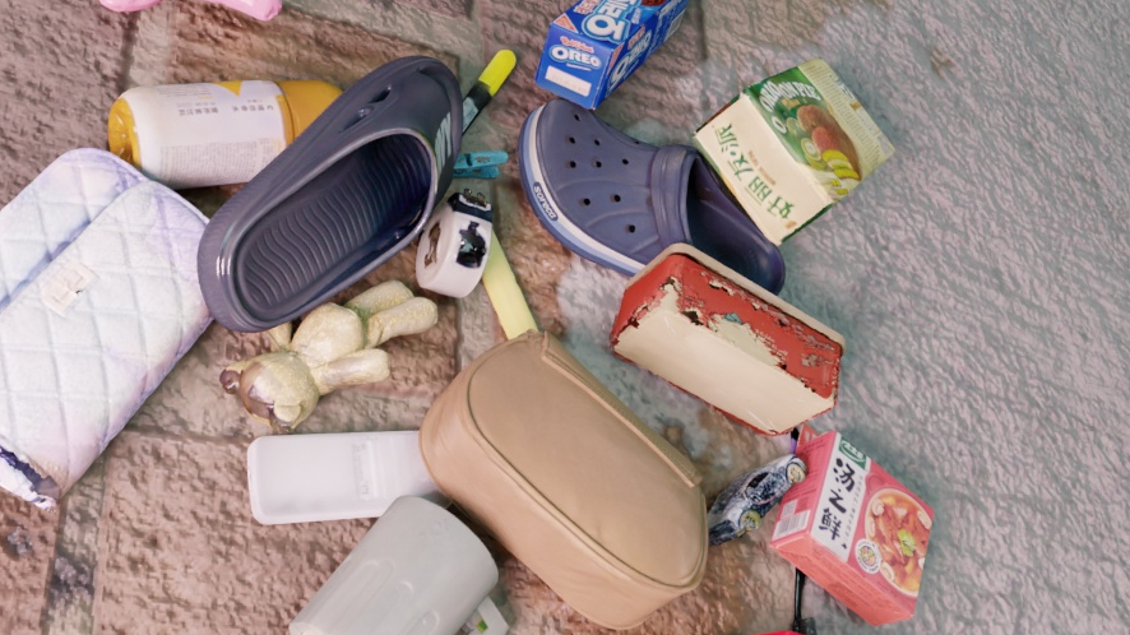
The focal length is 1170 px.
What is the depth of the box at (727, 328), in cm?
89.4
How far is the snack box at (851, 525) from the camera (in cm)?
91.0
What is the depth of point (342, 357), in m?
0.738
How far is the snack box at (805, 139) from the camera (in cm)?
98.8
